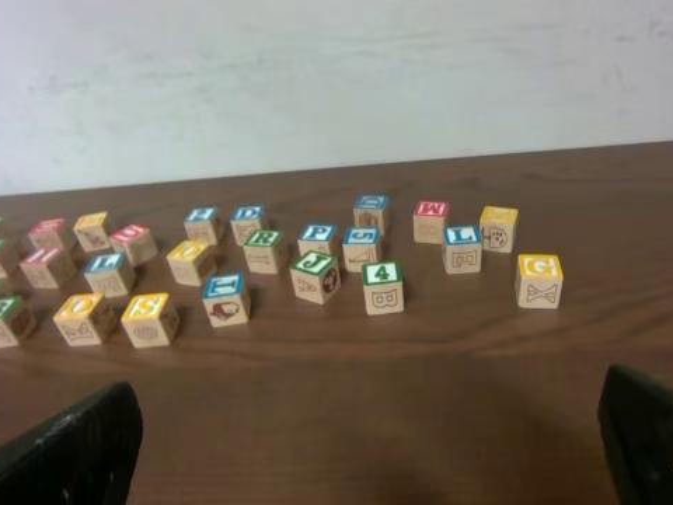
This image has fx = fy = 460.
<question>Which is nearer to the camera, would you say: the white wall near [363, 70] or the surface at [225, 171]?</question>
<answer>white wall near [363, 70]</answer>
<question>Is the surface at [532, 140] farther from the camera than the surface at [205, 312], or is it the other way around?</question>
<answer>surface at [532, 140]</answer>
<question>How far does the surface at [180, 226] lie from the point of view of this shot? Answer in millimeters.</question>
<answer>536</answer>
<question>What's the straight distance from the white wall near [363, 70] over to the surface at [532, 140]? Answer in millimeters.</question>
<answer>235</answer>
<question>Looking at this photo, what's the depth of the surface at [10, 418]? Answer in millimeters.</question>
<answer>328</answer>
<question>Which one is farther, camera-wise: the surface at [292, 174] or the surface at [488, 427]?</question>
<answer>surface at [292, 174]</answer>
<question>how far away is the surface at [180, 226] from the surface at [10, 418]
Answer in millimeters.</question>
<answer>259</answer>
